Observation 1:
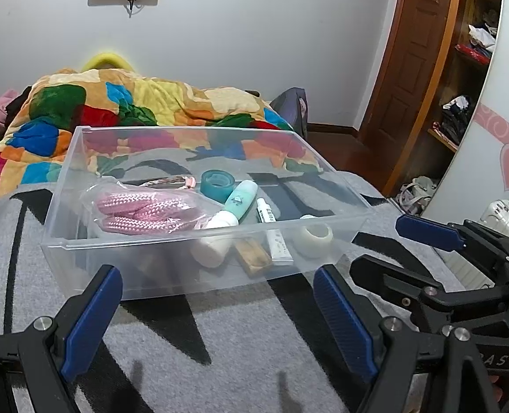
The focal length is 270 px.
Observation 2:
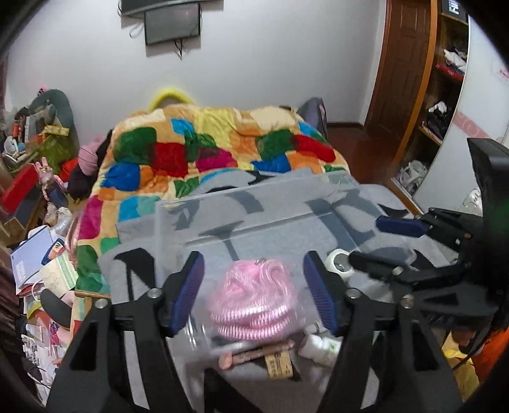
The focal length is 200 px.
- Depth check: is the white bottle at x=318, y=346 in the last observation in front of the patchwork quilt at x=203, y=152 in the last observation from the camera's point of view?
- yes
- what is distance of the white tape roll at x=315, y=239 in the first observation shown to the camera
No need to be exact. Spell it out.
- eight inches
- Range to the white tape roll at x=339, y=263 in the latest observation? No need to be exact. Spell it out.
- eight inches
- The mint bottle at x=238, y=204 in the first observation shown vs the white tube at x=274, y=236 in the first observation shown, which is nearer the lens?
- the white tube
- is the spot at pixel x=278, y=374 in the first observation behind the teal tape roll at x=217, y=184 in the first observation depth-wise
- no
